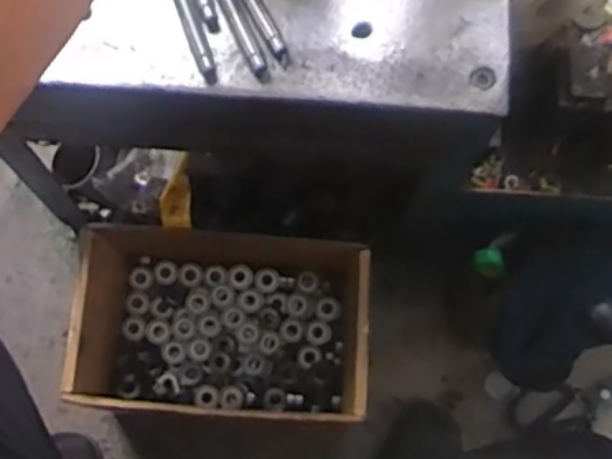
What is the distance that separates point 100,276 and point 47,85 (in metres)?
0.266

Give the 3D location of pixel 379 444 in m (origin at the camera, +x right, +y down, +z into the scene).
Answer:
(0.089, 0.262, 0.933)

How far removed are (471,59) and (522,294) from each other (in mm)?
302

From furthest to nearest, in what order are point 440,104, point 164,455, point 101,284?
point 164,455, point 101,284, point 440,104

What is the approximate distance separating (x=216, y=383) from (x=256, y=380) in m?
0.048

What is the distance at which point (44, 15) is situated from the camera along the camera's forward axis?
288mm

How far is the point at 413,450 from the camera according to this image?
35.39 inches

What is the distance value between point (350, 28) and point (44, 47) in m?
0.357

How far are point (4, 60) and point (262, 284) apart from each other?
676mm

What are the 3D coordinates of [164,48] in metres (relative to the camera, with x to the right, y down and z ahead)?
(-0.112, -0.143, 0.602)

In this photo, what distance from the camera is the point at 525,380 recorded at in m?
0.802

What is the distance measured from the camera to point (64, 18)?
30.4 cm

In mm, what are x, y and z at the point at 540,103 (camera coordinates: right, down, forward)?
(238, -129, 785)

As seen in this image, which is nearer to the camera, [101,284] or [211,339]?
[101,284]

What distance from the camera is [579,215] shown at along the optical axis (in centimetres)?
81.0

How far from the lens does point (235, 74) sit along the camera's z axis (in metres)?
0.602

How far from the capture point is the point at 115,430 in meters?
0.921

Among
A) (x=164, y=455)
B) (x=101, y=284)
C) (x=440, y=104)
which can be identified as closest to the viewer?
(x=440, y=104)

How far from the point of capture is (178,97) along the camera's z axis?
61.0 centimetres

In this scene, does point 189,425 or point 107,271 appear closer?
point 107,271

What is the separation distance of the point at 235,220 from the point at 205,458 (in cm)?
29.4

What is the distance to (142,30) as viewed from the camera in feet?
1.984
